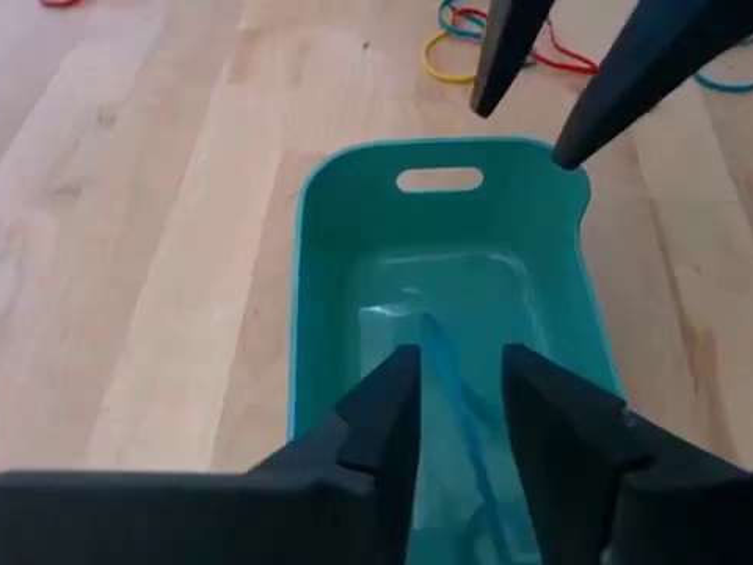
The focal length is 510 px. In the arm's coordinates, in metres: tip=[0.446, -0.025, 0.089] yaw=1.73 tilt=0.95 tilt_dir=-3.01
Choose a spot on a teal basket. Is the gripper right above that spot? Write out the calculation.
Teal basket: pixel (444, 269)
Spot straight below the gripper: (435, 476)
Offset right in the image ≈ 0.006 m
Offset up in the image ≈ 0.087 m
Image right, in the arm's axes = (cos(yaw), sin(yaw)) = (cos(1.73), sin(1.73)) = (-0.159, 0.987)
Image up, in the arm's axes = (-sin(yaw), cos(yaw)) = (-0.987, -0.159)
Move = offset right × image right + offset up × image up = 0.006 × (-0.159, 0.987) + 0.087 × (-0.987, -0.159) = (-0.087, -0.008) m
Goal = tip + move = (0.446, -0.025) + (-0.087, -0.008) = (0.359, -0.033) m
Distance to move = √((-0.087)² + (-0.008)²) = 0.087 m
Lined up (within 0.02 m)? 0.087 ≥ 0.02, so no
